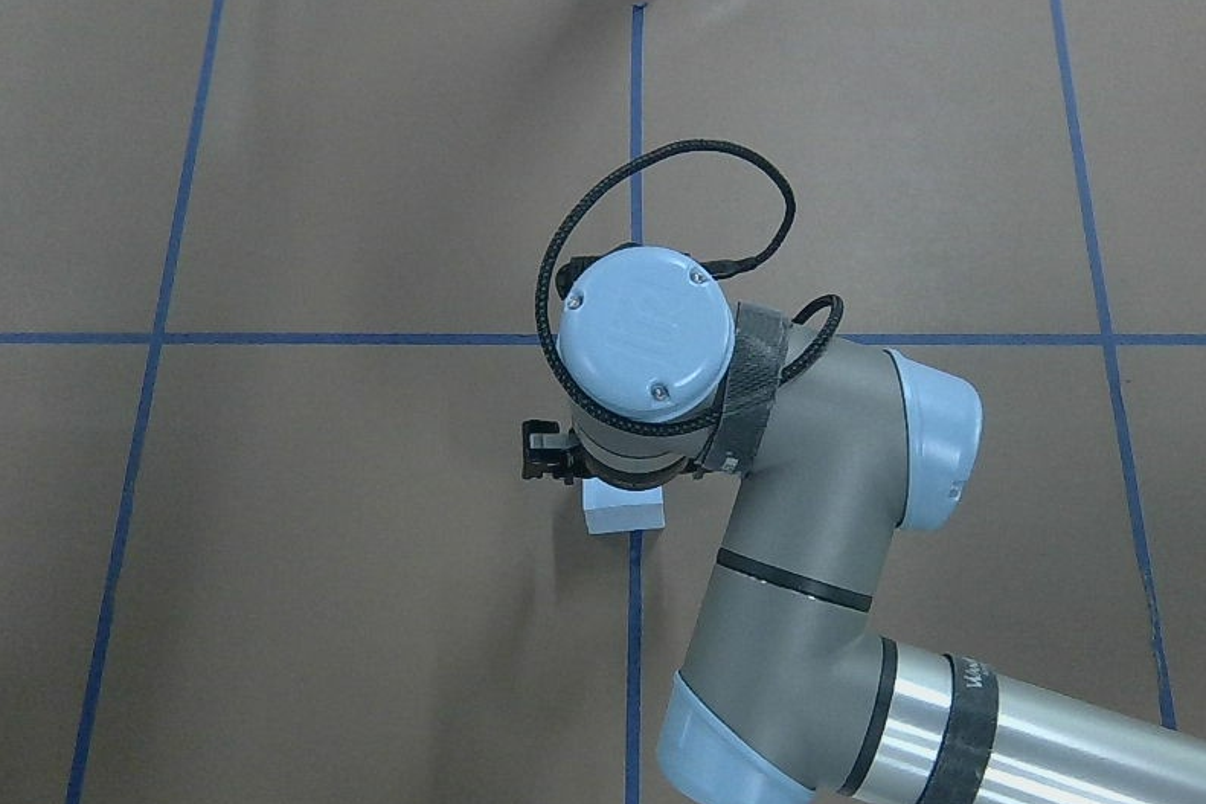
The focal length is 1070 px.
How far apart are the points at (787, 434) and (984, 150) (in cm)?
62.0
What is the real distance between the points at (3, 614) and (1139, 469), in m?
0.893
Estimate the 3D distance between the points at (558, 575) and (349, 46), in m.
0.559
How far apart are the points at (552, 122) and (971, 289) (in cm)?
40.6
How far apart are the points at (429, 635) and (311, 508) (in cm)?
14.4
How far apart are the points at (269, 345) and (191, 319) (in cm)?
7.0
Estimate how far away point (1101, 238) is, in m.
0.937
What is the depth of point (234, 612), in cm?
81.6
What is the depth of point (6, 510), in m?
0.835
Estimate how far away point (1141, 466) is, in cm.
86.0
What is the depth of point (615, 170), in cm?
94.6
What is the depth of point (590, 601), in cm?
81.9
